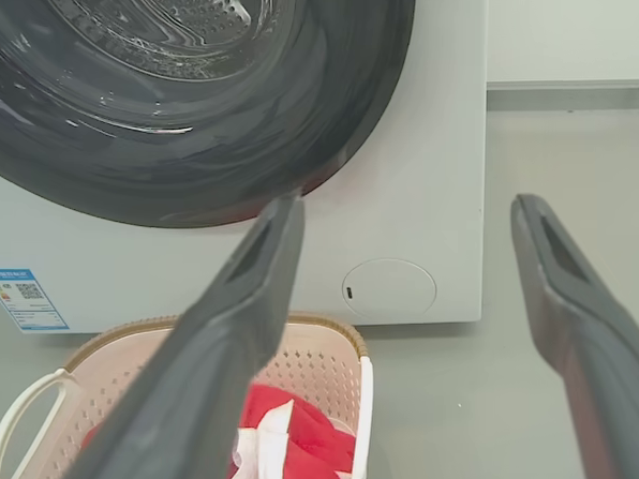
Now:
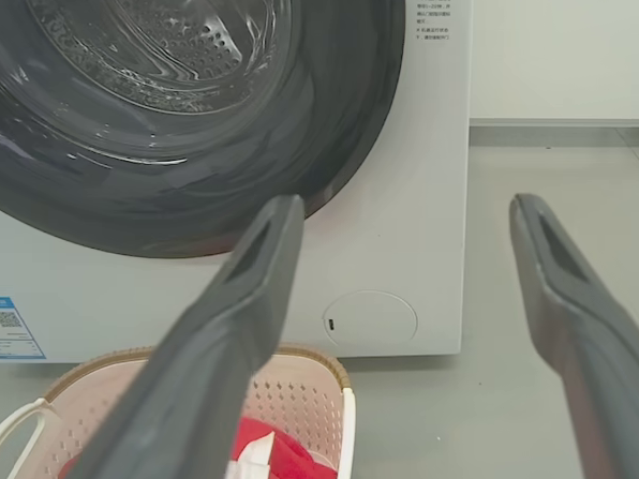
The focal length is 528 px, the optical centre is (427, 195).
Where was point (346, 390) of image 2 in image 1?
[364, 359]
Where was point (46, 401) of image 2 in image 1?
[66, 371]
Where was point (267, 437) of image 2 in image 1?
[286, 405]
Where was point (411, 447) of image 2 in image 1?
[431, 415]
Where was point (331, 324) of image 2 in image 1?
[349, 292]
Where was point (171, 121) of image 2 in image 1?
[178, 88]
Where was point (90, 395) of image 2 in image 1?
[111, 365]
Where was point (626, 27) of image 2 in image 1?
out of view
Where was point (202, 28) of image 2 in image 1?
out of view
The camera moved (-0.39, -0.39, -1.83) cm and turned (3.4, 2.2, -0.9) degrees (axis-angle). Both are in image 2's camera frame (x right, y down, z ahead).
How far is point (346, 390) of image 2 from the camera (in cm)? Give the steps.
Match in image 1: (364, 359)
Lens distortion: small
Corrected for the turn = (364, 359) rotated by (-3.4, -2.2, 0.9) degrees = (339, 394)
Disparity in x = 339 - 346 = -7 px, too small to triangulate
Estimated depth ≈ 46.3 cm
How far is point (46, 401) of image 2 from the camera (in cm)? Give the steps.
Match in image 1: (66, 371)
Lens distortion: too large to triangulate
Estimated depth ≈ 46.5 cm
